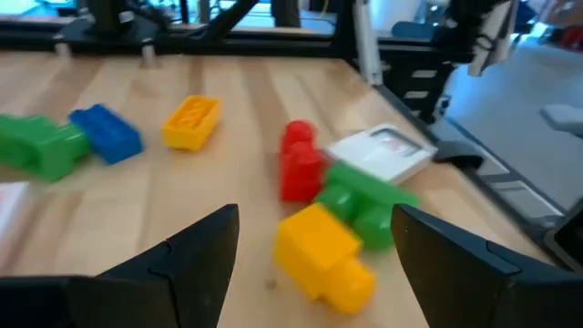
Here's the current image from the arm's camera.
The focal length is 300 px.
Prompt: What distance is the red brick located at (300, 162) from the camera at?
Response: Looks like 0.210 metres.

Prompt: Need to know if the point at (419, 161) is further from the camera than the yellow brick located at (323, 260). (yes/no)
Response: yes

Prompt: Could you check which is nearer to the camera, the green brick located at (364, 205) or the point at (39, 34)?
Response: The green brick located at (364, 205) sits closer.

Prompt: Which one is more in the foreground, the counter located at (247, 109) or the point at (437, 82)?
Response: The counter located at (247, 109) is closest.

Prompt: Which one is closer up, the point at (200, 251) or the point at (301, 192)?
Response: Should be the point at (200, 251).

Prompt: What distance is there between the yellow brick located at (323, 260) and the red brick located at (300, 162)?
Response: About 0.077 metres apart.

